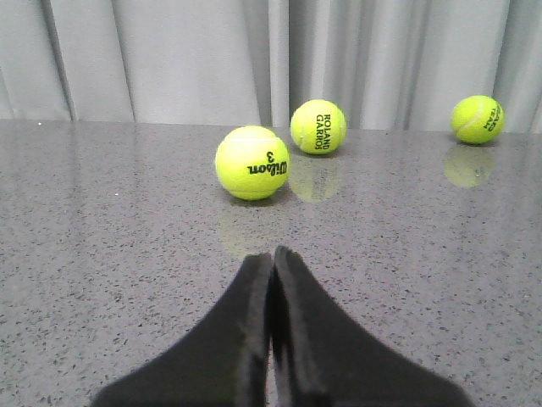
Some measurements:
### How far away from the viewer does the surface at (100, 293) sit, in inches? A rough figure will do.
Roughly 10 in.

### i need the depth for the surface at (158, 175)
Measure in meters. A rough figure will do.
Roughly 0.45 m.

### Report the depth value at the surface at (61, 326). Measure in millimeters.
Roughly 234 mm.

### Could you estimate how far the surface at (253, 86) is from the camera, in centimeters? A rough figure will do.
Roughly 63 cm.

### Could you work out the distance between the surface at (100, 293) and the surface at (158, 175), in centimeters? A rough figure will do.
Roughly 21 cm.

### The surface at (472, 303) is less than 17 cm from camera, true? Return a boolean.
False

